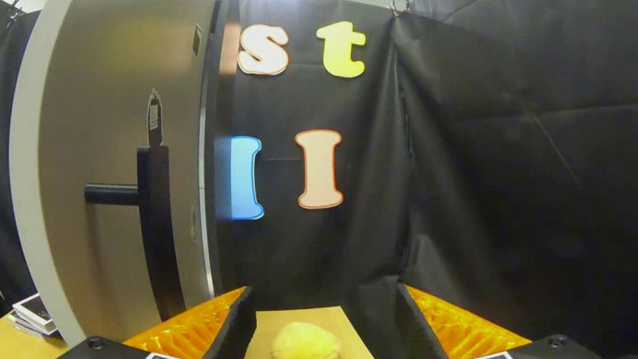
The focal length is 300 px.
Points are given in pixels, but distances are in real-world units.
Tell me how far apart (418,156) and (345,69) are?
40.3cm

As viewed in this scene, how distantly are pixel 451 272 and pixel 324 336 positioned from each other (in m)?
0.40

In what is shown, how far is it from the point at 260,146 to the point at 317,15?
0.58 metres

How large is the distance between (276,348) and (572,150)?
2.267 feet

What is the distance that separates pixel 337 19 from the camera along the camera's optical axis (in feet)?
2.97

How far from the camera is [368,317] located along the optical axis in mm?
878

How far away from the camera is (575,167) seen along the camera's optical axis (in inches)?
13.68

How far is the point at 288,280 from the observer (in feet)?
2.84

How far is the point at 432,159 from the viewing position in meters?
0.79

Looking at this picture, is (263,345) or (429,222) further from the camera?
(429,222)

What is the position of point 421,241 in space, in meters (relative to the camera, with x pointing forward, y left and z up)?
(0.855, -0.317, -0.222)

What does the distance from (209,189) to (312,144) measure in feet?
1.82

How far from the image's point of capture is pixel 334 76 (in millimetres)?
896

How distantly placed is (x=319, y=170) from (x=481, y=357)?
0.83 m

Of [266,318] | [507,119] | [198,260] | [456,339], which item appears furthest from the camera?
[266,318]

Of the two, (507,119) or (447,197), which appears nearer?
(507,119)

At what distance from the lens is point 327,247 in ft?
2.94

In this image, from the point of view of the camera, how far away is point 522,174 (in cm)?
47.1

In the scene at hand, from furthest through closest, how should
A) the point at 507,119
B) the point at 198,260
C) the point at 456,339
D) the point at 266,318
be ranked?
the point at 266,318
the point at 507,119
the point at 198,260
the point at 456,339

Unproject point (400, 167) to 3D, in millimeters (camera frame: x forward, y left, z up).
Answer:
(918, -261, 41)

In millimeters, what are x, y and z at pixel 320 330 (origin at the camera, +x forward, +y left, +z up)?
(560, -3, -372)

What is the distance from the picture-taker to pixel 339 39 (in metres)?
0.90

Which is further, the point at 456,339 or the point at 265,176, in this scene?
the point at 265,176
